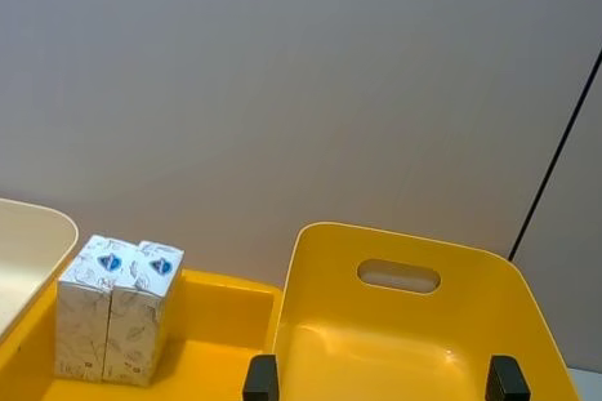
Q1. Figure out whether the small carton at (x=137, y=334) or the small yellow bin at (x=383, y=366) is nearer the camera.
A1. The small carton

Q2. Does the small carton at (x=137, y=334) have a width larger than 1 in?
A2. Yes

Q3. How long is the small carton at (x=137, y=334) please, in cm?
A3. 11.2 cm

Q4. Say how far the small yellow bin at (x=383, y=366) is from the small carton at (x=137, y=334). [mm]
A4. 226 mm

